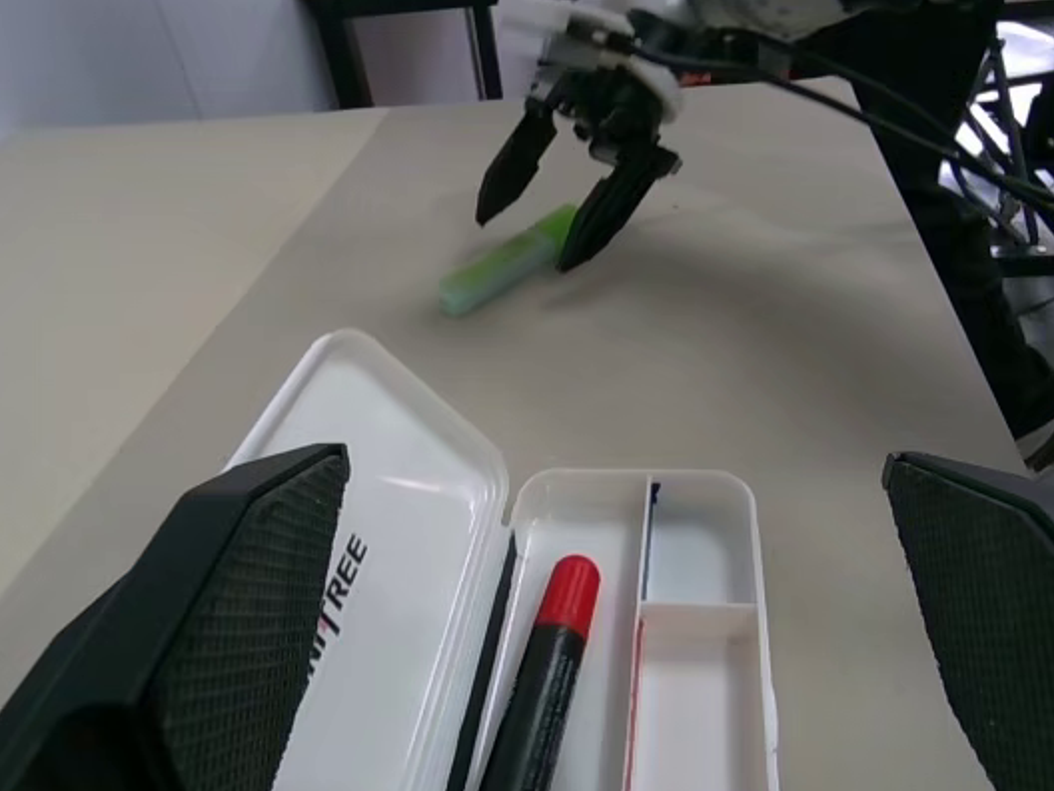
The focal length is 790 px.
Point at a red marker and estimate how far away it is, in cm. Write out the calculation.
Location: (531, 720)
Edge pixels: (501, 725), (561, 740)
Span in pixels = √((561 − 501)² + (740 − 725)²) = 62 px
Actual span ≈ 1.8 cm
Depth = focal length × actual span / span in pixels = 790 × 1.8 / 62 = 22.9 cm
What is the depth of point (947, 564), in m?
0.087
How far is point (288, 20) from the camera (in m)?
1.123
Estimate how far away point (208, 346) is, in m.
0.475
